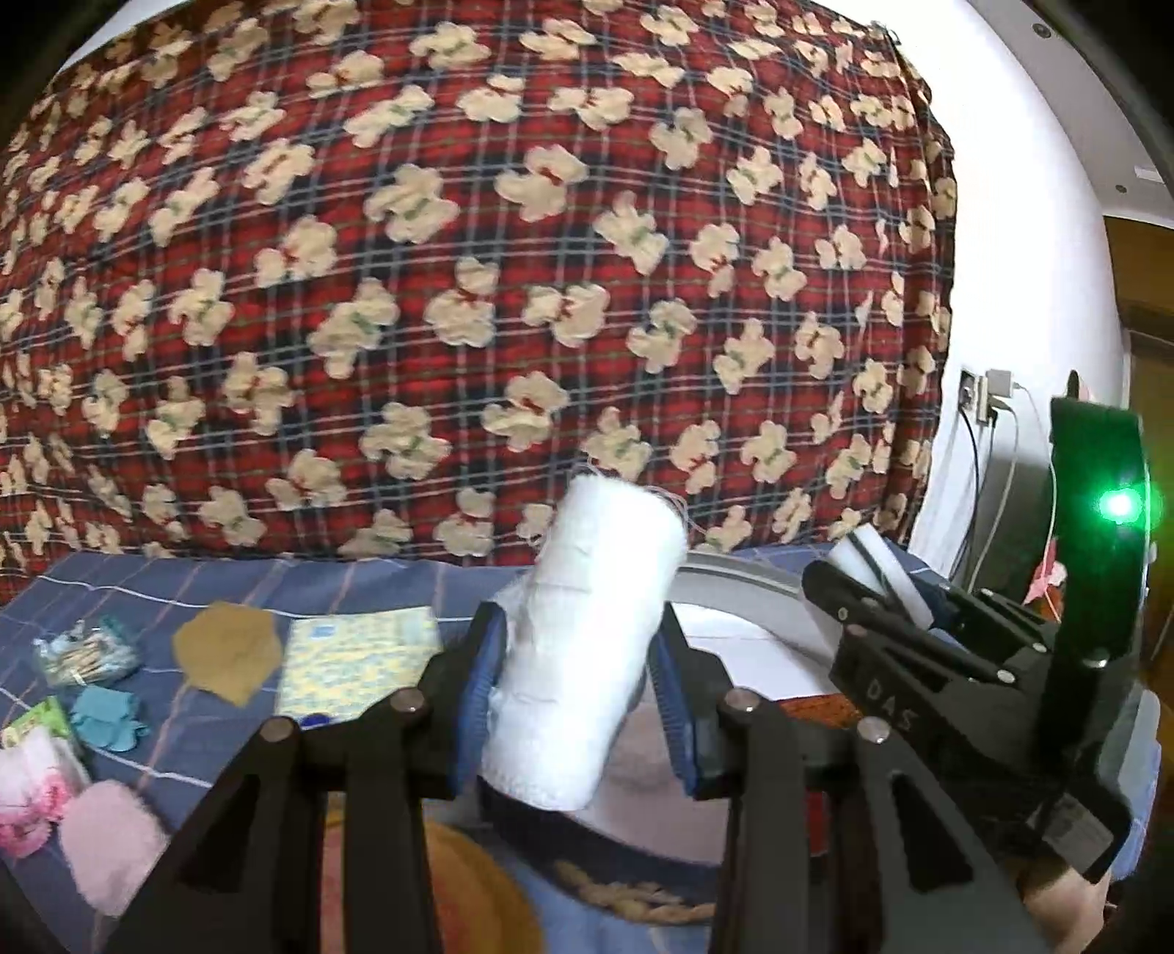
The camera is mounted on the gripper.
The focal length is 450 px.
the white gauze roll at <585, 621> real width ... 35 millimeters.
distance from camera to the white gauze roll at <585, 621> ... 99 millimeters.
